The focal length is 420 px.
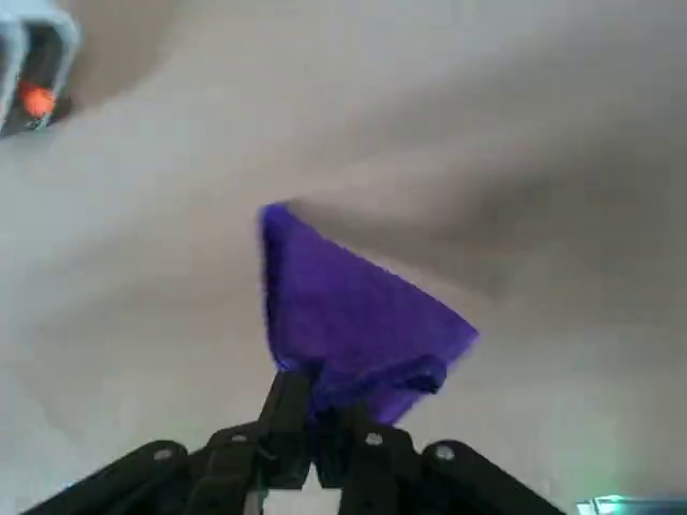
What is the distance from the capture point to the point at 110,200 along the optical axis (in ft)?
1.44

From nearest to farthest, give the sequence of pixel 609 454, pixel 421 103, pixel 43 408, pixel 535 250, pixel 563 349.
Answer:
pixel 421 103, pixel 535 250, pixel 563 349, pixel 609 454, pixel 43 408

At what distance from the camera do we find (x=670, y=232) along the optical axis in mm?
299

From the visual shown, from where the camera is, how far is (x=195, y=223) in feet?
1.38

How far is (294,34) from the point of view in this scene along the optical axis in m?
0.30

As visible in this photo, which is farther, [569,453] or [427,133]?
[569,453]

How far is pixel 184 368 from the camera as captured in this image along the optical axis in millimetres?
547

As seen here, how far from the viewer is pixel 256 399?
0.54 meters

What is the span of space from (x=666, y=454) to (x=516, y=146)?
0.34m

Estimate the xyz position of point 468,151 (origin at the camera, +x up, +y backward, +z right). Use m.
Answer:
(0.083, -0.311, 0.091)

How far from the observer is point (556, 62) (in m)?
0.27

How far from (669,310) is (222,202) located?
39.5 cm

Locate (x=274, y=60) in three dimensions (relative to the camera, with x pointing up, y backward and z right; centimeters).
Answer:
(15.5, -31.8, -5.6)

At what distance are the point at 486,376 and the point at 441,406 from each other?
0.224 ft

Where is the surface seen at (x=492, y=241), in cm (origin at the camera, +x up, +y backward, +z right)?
(1.7, -34.1, 12.0)

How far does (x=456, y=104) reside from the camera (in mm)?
298

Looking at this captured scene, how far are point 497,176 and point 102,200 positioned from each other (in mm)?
396

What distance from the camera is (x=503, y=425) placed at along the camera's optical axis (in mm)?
440

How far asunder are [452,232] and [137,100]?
0.30m

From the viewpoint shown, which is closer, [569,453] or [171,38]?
[171,38]

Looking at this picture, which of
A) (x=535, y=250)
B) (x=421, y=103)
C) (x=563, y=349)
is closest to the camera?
(x=421, y=103)

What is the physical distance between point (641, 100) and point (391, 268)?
0.22 metres
